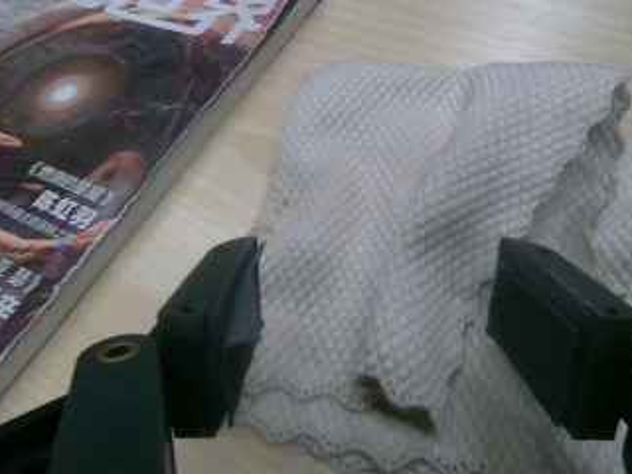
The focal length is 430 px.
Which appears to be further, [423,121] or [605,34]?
[605,34]

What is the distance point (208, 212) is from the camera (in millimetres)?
147

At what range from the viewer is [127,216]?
0.468 ft

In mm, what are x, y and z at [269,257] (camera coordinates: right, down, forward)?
(-14, 6, 130)

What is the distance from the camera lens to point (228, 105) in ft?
0.549

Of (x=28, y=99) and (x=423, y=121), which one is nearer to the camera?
(x=423, y=121)

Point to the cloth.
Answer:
(411, 178)

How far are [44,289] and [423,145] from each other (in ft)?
0.408

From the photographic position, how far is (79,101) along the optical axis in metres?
0.173

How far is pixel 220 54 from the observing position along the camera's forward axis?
0.178 m

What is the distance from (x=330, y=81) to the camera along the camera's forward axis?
159mm

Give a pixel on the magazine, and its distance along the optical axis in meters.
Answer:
[36, 147], 0.163 meters

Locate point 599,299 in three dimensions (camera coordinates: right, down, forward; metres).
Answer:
(0.044, 0.010, 0.064)

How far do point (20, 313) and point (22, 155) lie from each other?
6.6cm

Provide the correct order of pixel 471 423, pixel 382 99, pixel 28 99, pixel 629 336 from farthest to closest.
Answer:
pixel 28 99, pixel 382 99, pixel 471 423, pixel 629 336

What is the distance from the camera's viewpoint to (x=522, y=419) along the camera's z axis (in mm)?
98

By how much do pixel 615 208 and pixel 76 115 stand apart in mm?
190

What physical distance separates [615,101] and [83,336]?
16.7 cm

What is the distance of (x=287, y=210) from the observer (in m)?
0.141
